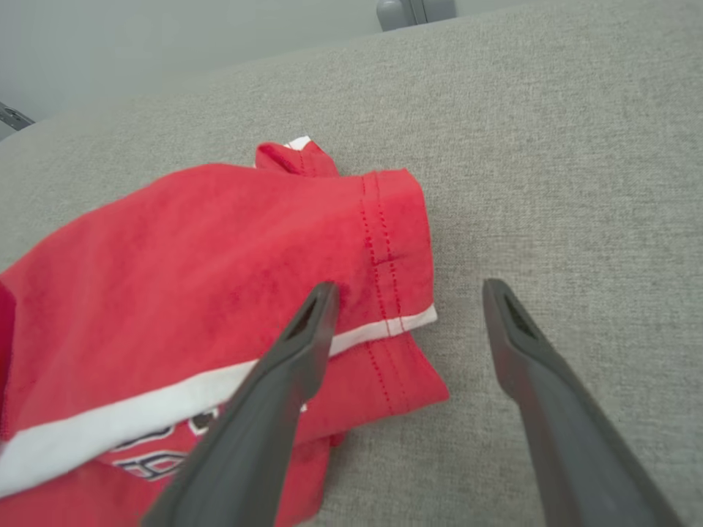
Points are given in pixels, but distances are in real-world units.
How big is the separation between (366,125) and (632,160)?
0.134m

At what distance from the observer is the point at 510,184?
0.509 ft

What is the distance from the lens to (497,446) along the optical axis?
0.118 m

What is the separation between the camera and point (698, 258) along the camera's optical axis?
11.4cm

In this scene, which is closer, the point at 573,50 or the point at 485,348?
the point at 485,348

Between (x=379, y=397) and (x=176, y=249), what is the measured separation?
81 mm

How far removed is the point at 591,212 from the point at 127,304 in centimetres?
17.1

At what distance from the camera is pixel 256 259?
4.37 inches

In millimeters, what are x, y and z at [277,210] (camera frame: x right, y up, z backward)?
(-24, 18, -126)

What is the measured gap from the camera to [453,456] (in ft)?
0.401

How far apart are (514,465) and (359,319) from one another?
2.83 inches

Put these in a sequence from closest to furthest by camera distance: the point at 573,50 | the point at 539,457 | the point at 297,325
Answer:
the point at 539,457
the point at 297,325
the point at 573,50

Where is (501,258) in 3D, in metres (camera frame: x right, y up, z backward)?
(0.062, 0.002, -0.142)

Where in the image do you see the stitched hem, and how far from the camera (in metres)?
[396,241], 0.107 metres

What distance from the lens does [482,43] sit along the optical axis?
0.690 feet

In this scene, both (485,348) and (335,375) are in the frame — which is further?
(485,348)

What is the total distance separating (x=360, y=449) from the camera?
136 millimetres

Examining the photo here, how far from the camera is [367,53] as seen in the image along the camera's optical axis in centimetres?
25.0
